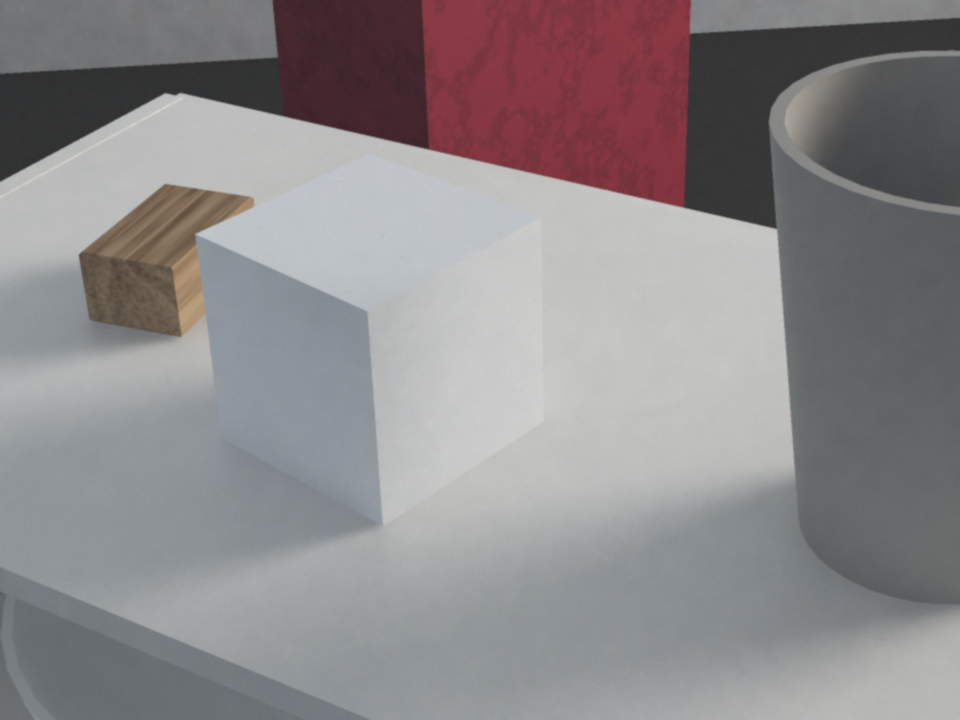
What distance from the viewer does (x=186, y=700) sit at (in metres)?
0.533

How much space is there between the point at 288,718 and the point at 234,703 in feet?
0.061

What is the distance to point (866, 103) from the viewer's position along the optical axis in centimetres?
36.7

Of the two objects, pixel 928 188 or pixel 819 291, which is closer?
pixel 819 291

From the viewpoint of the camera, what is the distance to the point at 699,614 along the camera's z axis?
0.360 metres

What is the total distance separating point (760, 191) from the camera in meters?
2.929

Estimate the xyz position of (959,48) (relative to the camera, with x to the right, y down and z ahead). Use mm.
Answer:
(951, -618, 3451)

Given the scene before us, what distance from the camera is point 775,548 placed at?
1.242 feet

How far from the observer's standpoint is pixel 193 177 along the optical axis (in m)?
0.549

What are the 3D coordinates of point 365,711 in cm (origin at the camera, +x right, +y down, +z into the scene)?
(-2.2, 6.8, 33.8)

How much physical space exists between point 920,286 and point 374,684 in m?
0.131

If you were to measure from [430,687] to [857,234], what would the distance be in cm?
12.1

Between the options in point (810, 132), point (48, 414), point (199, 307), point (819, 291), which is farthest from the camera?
point (199, 307)

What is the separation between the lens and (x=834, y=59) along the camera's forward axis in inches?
134.70

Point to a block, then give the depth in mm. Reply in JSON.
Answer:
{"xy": [155, 260], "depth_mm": 456}

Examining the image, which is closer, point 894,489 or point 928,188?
point 894,489

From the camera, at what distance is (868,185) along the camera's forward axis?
1.229 feet

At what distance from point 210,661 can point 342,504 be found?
56 millimetres
